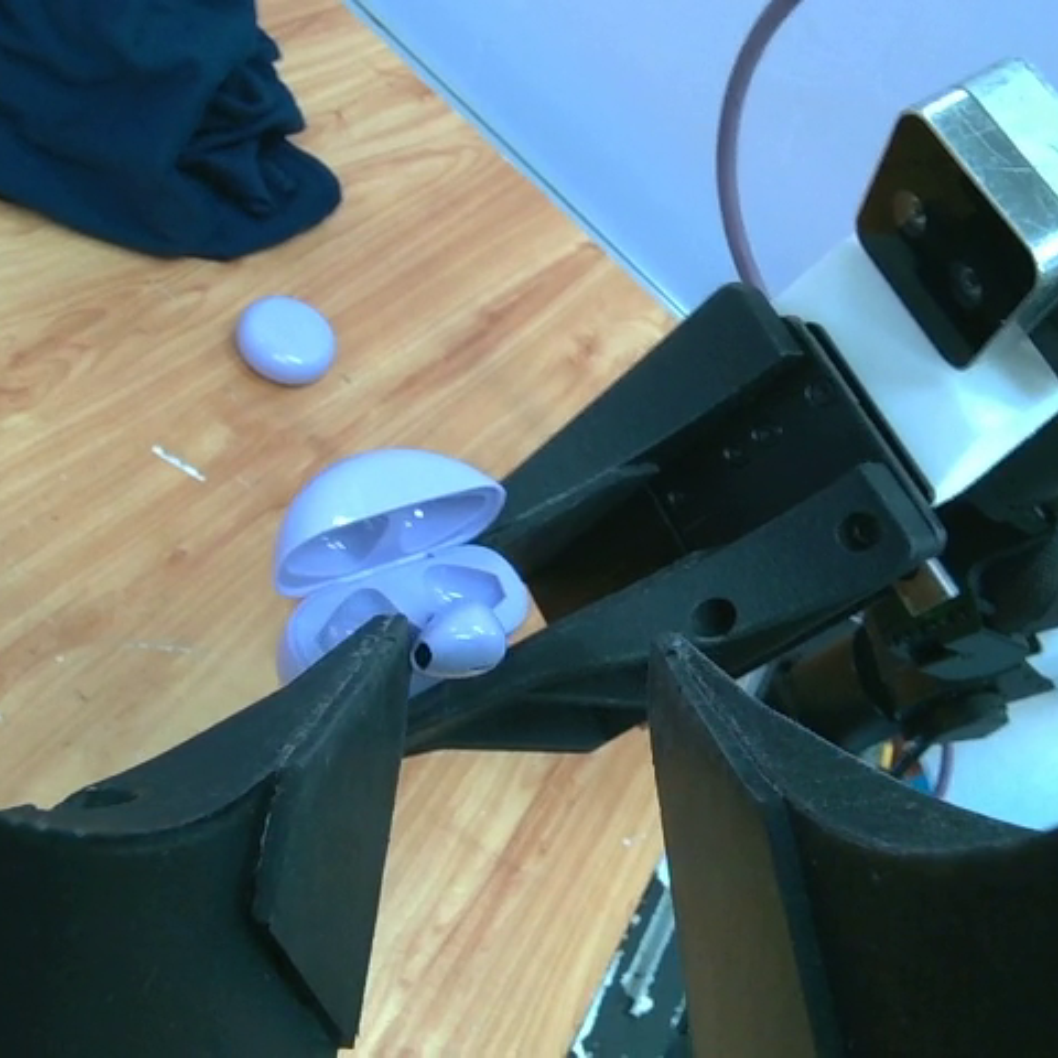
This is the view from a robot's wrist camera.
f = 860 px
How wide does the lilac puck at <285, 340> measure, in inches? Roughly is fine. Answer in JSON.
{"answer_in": 2}
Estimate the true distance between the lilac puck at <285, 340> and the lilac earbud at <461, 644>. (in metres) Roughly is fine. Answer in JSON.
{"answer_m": 0.32}
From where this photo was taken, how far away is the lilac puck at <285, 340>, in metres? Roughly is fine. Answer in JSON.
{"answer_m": 0.43}
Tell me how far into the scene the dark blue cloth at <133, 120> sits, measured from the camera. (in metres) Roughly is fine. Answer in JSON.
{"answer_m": 0.39}
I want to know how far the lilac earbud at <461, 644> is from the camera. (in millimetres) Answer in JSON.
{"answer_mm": 157}
